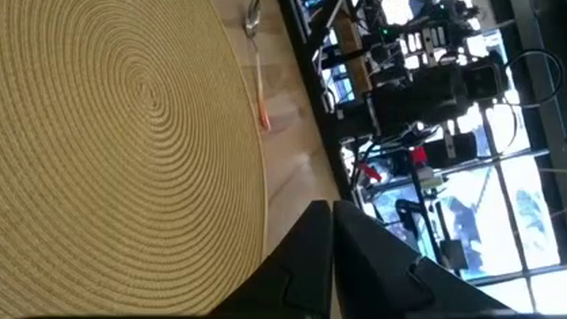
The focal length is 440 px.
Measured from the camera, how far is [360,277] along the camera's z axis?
0.08m

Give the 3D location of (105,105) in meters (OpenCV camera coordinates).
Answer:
(-0.104, -0.032, 0.261)

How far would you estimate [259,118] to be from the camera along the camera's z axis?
1.627ft

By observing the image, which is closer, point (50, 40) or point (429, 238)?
point (50, 40)

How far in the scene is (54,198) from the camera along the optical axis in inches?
8.30

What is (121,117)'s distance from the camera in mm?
272

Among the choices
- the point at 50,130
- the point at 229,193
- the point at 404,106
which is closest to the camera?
the point at 50,130

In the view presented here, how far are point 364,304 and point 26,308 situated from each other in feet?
0.52

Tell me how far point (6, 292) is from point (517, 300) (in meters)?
5.00

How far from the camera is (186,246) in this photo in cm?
29.8

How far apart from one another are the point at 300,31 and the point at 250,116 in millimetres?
309

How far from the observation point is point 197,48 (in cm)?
39.4

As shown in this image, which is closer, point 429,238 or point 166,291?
point 166,291

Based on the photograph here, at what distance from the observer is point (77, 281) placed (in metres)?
0.21

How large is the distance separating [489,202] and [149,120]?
15.011 feet

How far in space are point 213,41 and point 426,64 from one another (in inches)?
11.69

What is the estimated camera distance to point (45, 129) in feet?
0.71

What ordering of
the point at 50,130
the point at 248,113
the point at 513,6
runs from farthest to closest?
the point at 513,6 > the point at 248,113 > the point at 50,130

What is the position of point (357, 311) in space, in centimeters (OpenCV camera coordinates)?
(1.4, 2.9, 8.6)

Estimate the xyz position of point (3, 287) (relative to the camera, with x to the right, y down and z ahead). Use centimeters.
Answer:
(-10.9, 5.0, 17.6)

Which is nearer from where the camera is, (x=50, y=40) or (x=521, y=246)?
(x=50, y=40)

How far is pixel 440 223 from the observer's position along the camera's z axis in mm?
4483

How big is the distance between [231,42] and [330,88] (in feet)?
1.06
